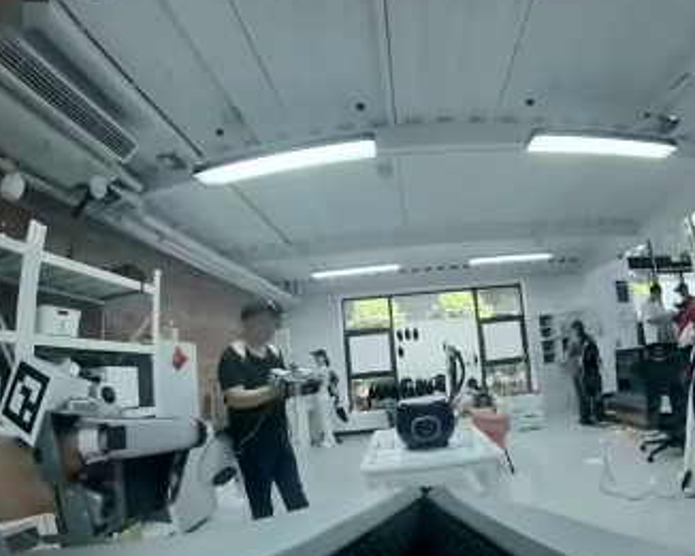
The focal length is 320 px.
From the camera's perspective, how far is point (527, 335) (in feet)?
13.254

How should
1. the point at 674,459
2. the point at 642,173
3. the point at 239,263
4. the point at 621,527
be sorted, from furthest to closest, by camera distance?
the point at 239,263
the point at 642,173
the point at 674,459
the point at 621,527

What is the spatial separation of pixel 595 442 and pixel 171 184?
491.4 cm

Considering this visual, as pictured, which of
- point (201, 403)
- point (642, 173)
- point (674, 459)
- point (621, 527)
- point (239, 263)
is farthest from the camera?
point (239, 263)

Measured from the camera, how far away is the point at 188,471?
227.8 cm

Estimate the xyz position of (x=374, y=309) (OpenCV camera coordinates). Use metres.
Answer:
(0.380, 0.461, 4.695)

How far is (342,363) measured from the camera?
4.744 meters

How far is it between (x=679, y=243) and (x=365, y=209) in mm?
5307

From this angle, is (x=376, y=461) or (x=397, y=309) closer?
(x=376, y=461)

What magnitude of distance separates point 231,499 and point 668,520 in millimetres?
3579

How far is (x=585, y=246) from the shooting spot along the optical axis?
385.6 cm

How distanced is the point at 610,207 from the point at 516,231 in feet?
4.059

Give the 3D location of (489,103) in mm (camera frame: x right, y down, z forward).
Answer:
(904, -1238, 1980)

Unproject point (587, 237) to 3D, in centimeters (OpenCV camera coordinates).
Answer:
(305.9, -64.1, 346.9)

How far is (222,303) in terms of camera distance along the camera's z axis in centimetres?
438.0

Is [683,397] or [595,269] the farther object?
[595,269]

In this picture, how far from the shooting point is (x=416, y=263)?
455.8 cm

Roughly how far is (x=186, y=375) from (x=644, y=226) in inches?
219.41

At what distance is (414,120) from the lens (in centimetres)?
223.0

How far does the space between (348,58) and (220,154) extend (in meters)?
1.303

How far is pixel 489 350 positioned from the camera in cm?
408.5

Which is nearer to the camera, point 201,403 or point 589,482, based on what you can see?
point 589,482

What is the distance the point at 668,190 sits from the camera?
249.9 cm
